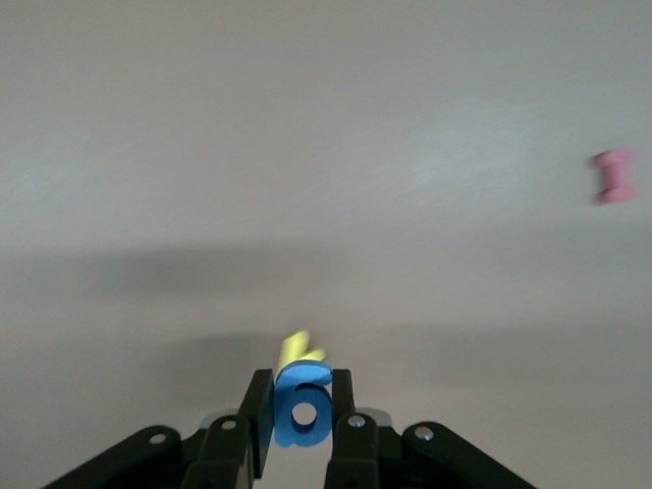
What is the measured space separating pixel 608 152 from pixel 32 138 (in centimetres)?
35.3

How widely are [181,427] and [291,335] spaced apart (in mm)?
94

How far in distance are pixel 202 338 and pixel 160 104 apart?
14.5cm

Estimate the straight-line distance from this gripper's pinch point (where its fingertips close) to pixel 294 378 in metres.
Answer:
0.019

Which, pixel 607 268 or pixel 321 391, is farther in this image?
pixel 607 268

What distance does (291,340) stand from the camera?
0.243m

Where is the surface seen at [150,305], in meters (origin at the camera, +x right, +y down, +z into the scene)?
(-0.111, 0.037, 0.245)

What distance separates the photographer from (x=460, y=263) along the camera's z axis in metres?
0.246

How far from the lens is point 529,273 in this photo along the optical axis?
24.8 cm

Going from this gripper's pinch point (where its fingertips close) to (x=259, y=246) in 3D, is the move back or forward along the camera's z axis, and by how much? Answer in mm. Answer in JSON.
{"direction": "forward", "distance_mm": 79}

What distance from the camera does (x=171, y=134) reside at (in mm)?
236

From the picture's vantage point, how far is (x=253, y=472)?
0.122 metres

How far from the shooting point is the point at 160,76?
23.3 centimetres

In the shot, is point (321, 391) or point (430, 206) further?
point (430, 206)

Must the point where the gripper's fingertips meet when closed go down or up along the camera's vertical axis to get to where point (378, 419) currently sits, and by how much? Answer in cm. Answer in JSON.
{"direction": "down", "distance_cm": 4.6}

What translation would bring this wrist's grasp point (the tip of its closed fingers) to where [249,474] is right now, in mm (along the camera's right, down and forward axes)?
(-11, 4, -54)

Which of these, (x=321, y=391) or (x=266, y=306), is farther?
(x=266, y=306)

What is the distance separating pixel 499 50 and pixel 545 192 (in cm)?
9.1

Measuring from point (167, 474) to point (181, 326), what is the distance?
151 mm

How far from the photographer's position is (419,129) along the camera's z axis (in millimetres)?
239

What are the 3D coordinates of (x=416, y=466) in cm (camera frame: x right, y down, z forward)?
(2.3, 5.8, 10.3)

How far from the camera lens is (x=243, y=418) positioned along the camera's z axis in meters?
0.120

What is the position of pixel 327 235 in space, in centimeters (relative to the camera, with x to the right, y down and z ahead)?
(0.0, -0.6, 24.3)

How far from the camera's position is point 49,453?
0.252 meters
